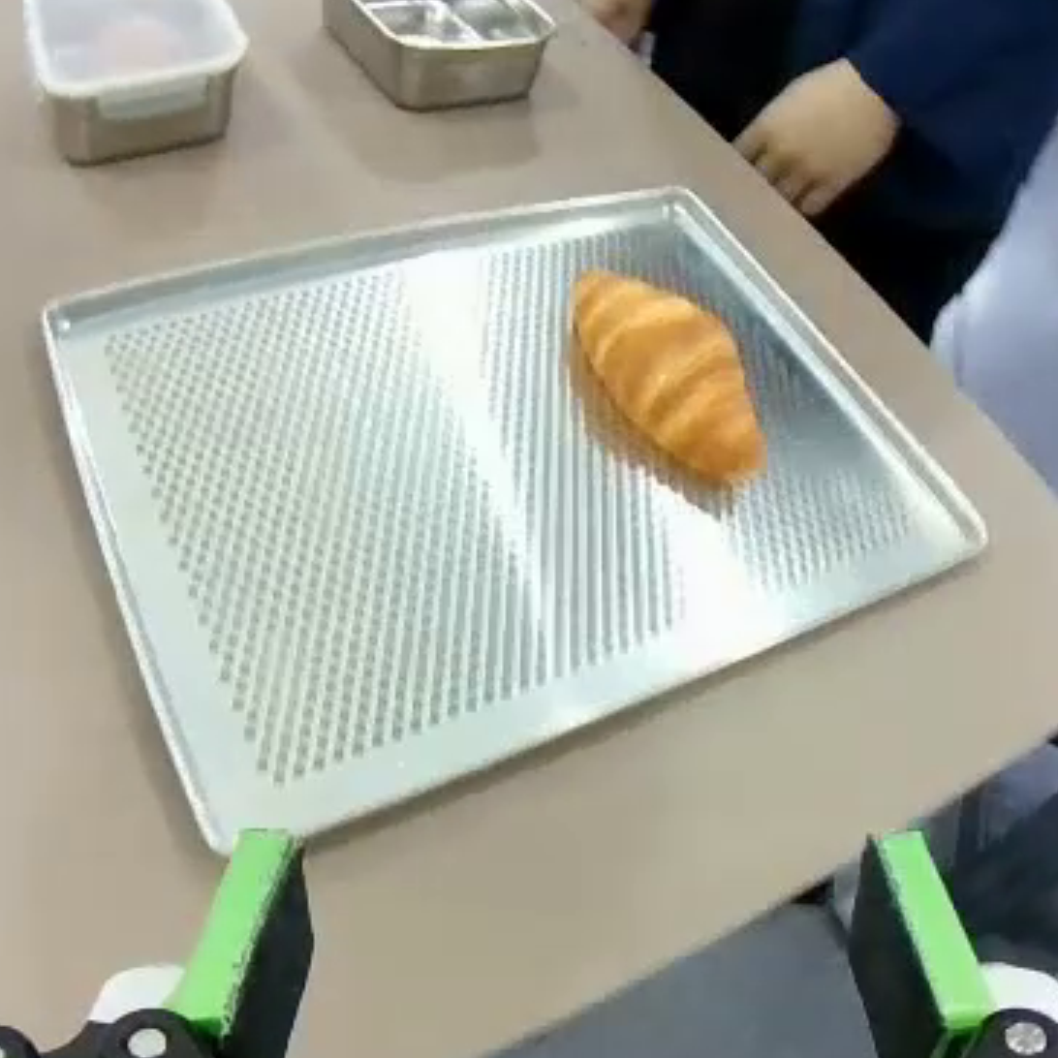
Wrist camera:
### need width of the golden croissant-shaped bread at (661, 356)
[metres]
Approximately 0.066 metres

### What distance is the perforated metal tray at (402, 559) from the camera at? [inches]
Approximately 17.7 inches

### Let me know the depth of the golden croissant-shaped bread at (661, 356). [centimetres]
Approximately 50.0 centimetres

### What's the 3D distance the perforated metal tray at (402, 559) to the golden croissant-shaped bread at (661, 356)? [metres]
Approximately 0.160 metres

